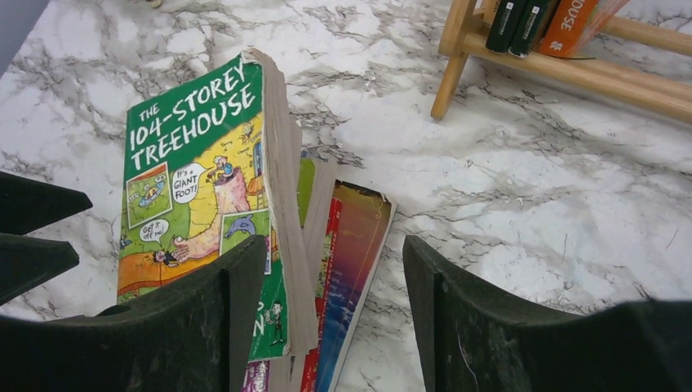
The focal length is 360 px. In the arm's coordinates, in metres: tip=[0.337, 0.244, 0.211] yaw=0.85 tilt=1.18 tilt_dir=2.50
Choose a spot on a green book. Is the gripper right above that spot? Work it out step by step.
Green book: at (530, 34)
Spot straight below the gripper: (381, 277)
Error right in the picture ≈ 0.122 m
Error up in the picture ≈ 0.149 m
Picture right, in the arm's axes = (cos(yaw), sin(yaw)) = (cos(0.85), sin(0.85)) = (0.660, 0.751)
Picture up, in the arm's axes = (-sin(yaw), cos(yaw)) = (-0.751, 0.660)
Move = error right × picture right + error up × picture up = 0.122 × (0.660, 0.751) + 0.149 × (-0.751, 0.660) = (-0.031, 0.190) m
New position = tip + move = (0.337, 0.244) + (-0.031, 0.190) = (0.306, 0.434) m
Length of the move = √((-0.031)² + 0.190²) = 0.193 m
Lined up (within 0.02 m)? 0.193 ≥ 0.02, so no
